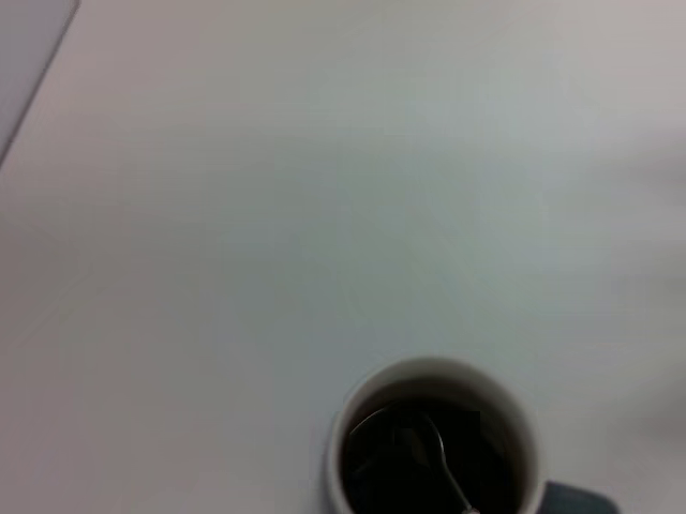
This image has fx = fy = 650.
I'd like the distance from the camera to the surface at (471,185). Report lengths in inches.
16.0 in
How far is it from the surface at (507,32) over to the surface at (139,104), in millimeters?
265 mm
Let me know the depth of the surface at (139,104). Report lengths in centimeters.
45.8 cm
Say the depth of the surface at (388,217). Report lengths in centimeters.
39.8 cm
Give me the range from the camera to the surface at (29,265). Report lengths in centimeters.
39.5 cm
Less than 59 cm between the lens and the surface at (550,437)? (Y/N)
Y
